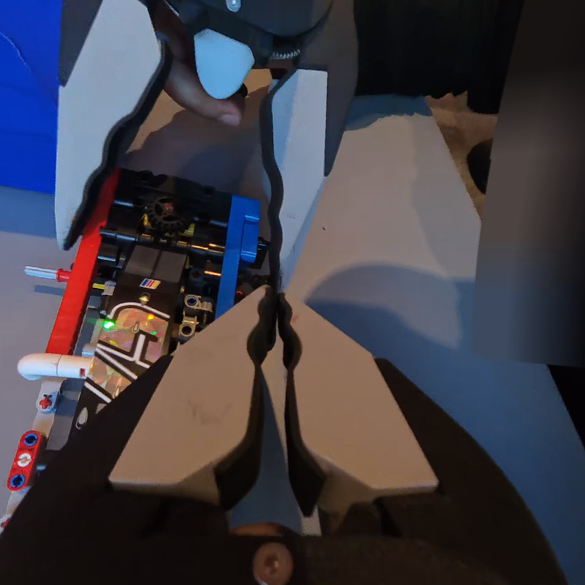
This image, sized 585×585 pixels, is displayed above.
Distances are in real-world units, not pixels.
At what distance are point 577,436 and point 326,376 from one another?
265 mm

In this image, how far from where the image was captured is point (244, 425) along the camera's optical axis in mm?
72

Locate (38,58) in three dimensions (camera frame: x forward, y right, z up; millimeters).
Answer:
(252, -179, 160)

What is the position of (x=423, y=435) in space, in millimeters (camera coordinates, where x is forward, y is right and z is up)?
(72, 28, -31)

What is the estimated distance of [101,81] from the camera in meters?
0.14

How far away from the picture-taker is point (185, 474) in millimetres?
61

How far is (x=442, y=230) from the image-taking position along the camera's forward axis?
11.96 inches

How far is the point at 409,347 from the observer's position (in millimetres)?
239

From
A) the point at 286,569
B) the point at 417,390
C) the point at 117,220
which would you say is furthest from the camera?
the point at 117,220

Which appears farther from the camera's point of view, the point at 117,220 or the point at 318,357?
the point at 117,220

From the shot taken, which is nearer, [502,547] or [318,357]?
[502,547]

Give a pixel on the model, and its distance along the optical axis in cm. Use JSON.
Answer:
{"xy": [150, 270], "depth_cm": 14.1}

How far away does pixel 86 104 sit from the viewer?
5.41 inches

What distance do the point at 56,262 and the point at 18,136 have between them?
63mm

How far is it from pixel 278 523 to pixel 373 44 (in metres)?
0.35

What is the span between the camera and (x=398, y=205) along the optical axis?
0.30m

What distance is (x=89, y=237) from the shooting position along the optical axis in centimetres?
15.7
